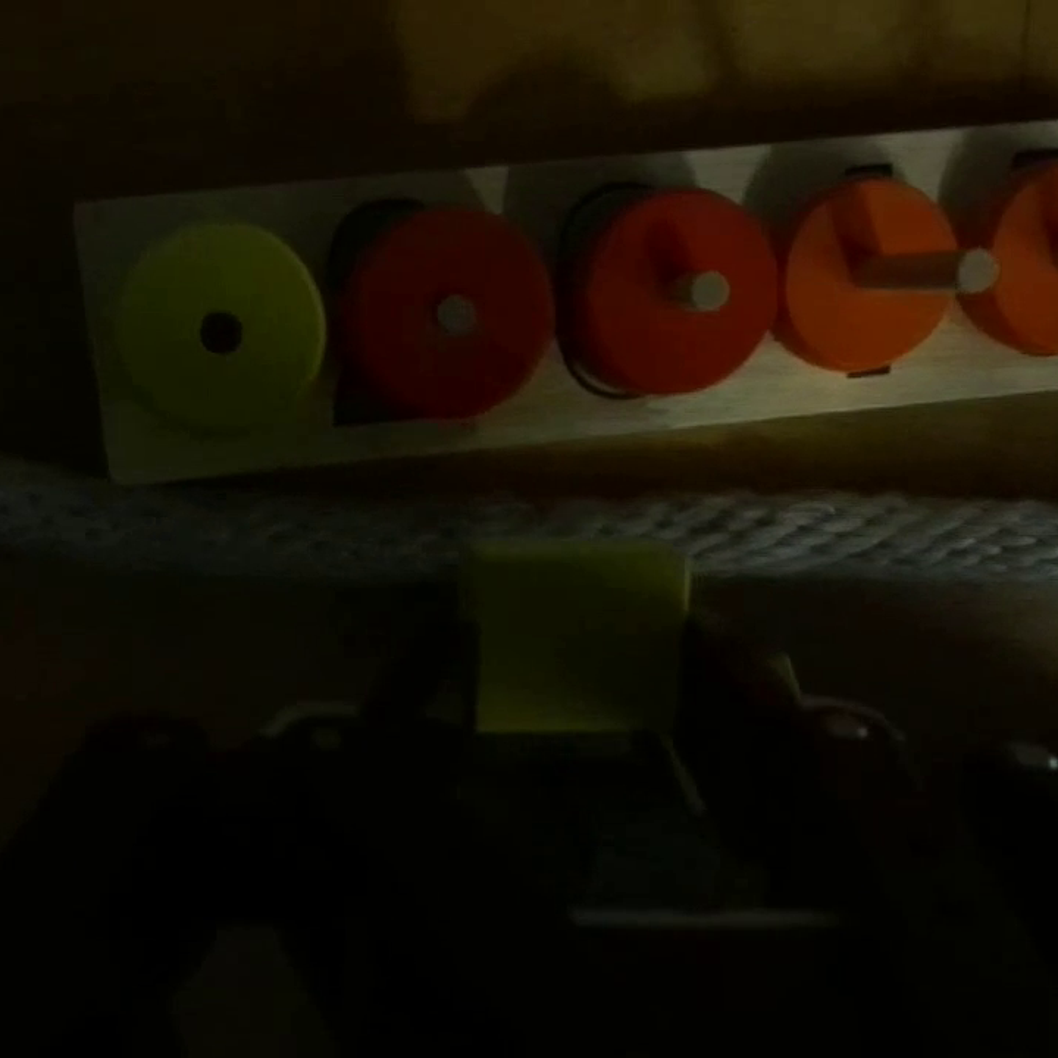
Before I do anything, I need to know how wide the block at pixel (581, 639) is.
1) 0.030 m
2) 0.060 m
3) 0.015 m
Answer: 1
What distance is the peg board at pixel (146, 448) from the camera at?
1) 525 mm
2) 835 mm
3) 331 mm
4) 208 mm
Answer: 4
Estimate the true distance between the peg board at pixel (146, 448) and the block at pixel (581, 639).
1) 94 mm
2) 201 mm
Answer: 1
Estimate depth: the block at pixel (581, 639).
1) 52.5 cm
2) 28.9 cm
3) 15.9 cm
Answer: 3
